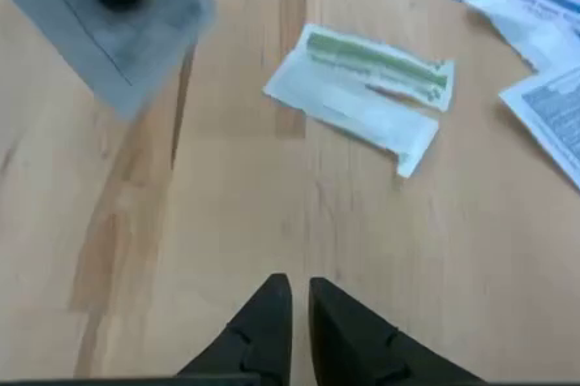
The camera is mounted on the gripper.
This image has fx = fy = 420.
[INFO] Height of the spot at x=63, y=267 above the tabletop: 0 centimetres
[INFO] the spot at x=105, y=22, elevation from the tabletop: 5 centimetres
